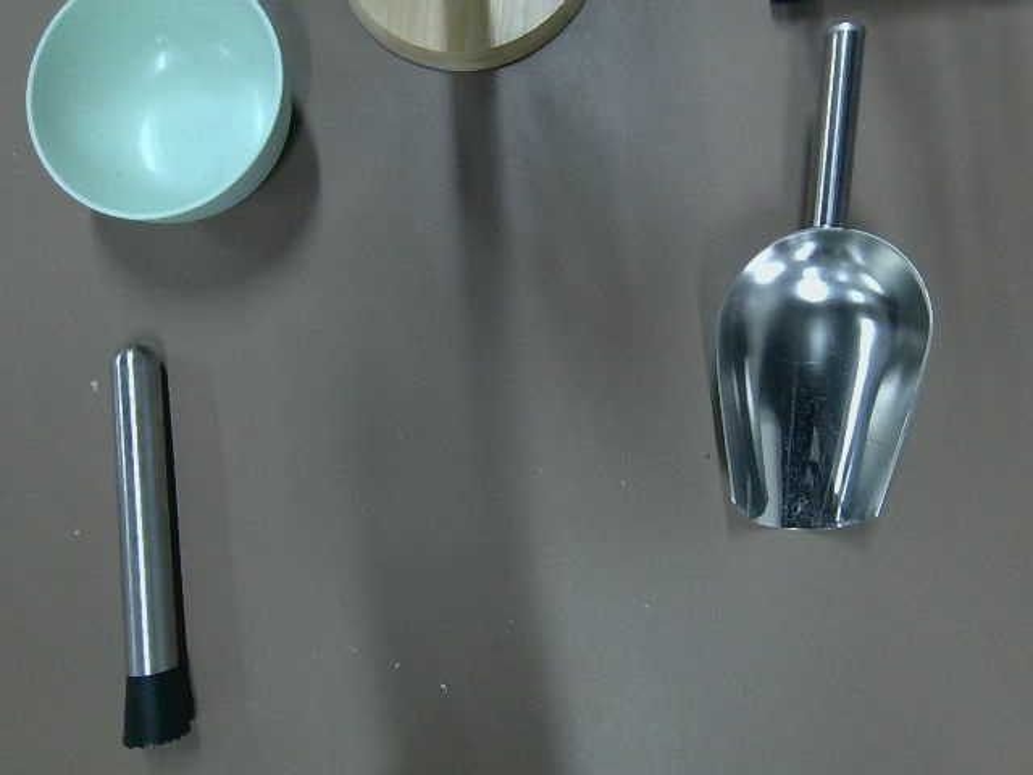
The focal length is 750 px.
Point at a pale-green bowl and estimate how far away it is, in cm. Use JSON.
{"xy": [158, 97], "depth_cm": 41.5}
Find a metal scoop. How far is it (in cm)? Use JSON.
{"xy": [827, 315], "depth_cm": 34.7}
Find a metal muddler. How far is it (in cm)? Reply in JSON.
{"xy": [158, 703], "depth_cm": 37.9}
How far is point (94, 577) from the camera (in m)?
0.41
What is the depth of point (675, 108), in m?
0.40
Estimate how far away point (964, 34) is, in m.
0.39
